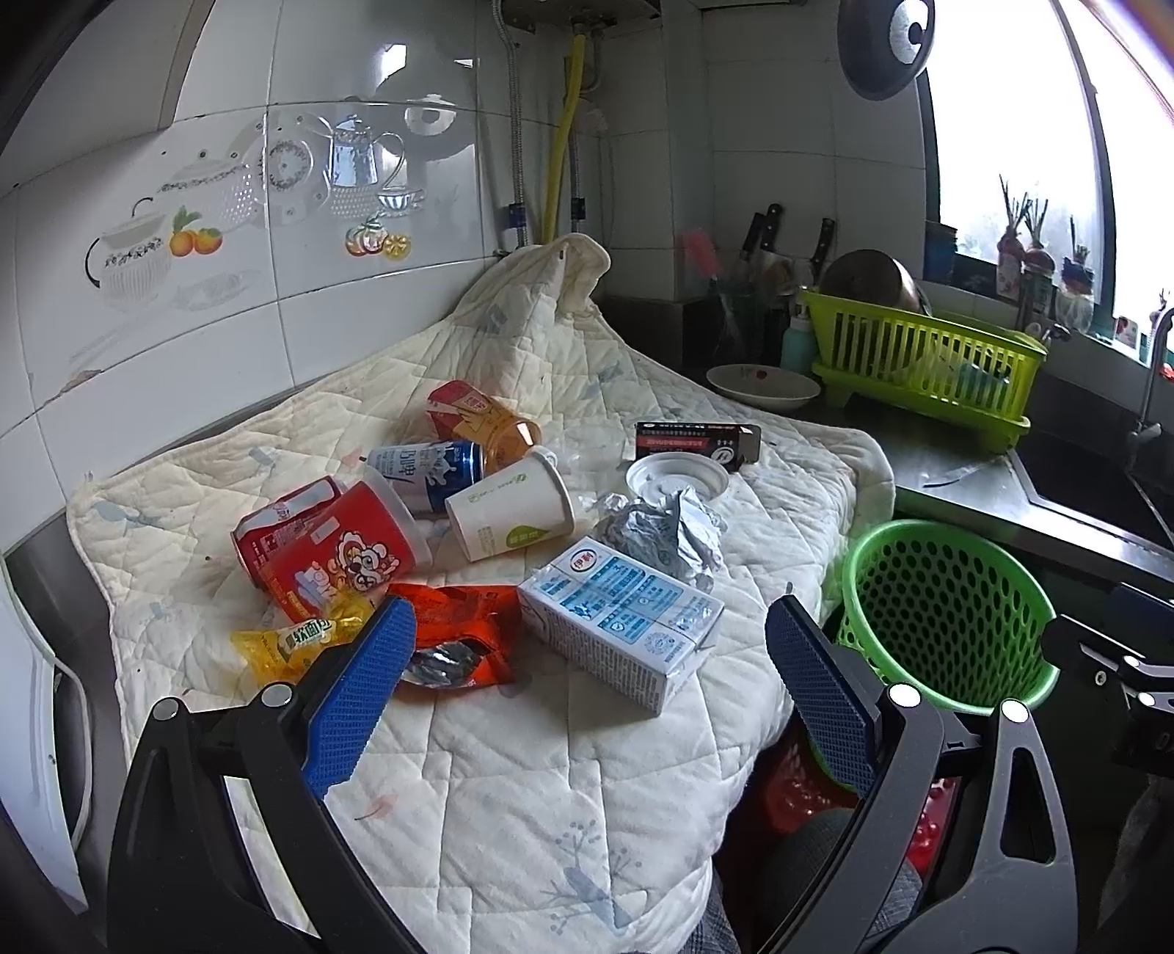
If this photo were printed on clear film and viewed from the back, would the yellow wrapper be on the left or right of the white paper cup at [519, 505]?
A. left
B. right
=> B.
Suppose a depth-based mist overlay is applied to the picture. Which of the yellow wrapper or the white paper cup at [519, 505] would be hidden more by the mist?
A. the yellow wrapper
B. the white paper cup
=> B.
If you stood behind the lens, would the white paper cup at [519, 505] be on your right compared to the yellow wrapper?
A. no
B. yes
=> B.
If you spun the picture half a turn, which of the white paper cup at [519, 505] or the yellow wrapper would sit lower in the frame?
A. the white paper cup
B. the yellow wrapper
=> A.
If this photo were cut into a left photo and a right photo, which one, right or left, would the red snack cup at [365, 541] mostly fit into?
A. left
B. right
=> A.
In a camera frame with z pointing forward, is the z-offset from the white paper cup at [519, 505] to the yellow wrapper negative or positive?
A. positive
B. negative
=> B.
